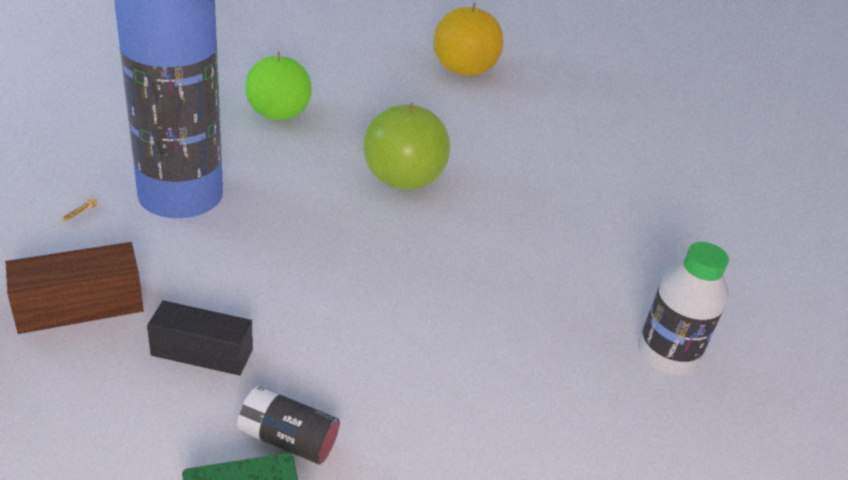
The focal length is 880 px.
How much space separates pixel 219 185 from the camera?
790 millimetres

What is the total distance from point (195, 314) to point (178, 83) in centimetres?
18.7

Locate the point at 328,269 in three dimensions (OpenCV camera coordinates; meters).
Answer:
(-0.081, 0.025, 0.746)

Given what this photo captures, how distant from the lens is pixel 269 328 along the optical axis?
2.250 ft

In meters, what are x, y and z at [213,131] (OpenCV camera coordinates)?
(-0.179, -0.092, 0.747)

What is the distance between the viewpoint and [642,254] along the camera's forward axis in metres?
0.810

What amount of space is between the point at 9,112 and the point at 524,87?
556 millimetres

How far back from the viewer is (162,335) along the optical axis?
0.633 metres

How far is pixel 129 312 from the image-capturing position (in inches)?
26.76

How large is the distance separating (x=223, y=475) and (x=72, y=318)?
209mm

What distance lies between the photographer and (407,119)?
31.63 inches

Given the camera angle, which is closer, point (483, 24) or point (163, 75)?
point (163, 75)

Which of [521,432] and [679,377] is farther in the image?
[679,377]

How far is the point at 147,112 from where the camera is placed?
0.709m

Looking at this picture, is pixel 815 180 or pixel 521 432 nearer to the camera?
pixel 521 432

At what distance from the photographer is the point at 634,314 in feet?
2.445

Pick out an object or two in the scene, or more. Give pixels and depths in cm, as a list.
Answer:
- battery [288,424]: 57.9 cm
- bottle [685,310]: 65.5 cm

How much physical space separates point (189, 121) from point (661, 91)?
23.39 inches
